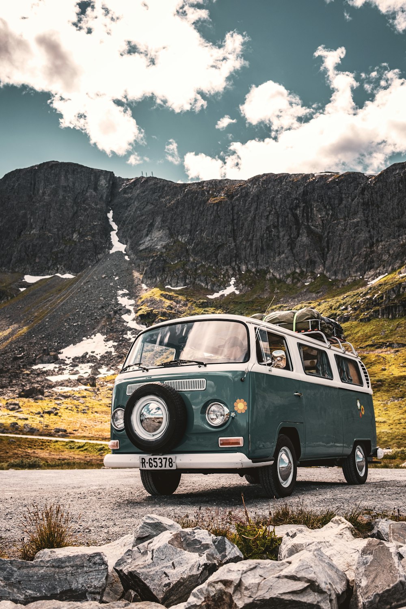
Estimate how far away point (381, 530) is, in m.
4.848
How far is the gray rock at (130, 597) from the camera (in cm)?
360.7
